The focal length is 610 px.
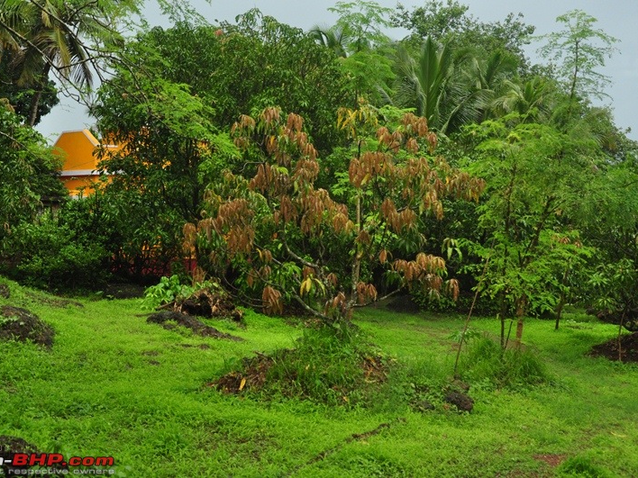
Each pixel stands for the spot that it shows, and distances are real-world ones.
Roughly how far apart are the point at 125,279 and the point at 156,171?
2.66 m

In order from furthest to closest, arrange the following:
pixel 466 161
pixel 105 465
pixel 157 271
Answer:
pixel 157 271 > pixel 466 161 > pixel 105 465

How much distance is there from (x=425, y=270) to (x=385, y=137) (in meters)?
1.50

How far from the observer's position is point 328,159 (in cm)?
1323

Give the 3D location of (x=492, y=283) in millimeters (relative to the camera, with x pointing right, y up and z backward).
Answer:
(2503, -637, -8824)

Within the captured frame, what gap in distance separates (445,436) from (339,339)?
167cm

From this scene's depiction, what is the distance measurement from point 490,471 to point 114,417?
10.1 ft

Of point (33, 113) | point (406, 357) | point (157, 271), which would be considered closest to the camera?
point (406, 357)

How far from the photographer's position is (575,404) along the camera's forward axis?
270 inches

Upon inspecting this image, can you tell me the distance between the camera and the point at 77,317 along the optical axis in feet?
29.7

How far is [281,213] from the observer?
246 inches

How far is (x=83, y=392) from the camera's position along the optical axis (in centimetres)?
553

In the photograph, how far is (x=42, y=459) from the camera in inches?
140

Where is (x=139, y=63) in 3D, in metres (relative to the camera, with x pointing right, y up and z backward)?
(-2.47, 2.41, -8.27)

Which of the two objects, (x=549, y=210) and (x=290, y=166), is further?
(x=549, y=210)

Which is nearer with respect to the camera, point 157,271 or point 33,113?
point 157,271

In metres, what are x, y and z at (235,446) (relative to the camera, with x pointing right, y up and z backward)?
(-0.65, -1.62, -4.74)

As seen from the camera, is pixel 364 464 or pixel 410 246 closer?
pixel 364 464

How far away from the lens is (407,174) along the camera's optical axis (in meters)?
6.36

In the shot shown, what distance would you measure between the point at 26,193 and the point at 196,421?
7.19 m

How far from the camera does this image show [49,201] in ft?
60.2

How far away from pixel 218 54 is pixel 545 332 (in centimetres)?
927

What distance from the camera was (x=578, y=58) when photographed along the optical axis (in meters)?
9.43
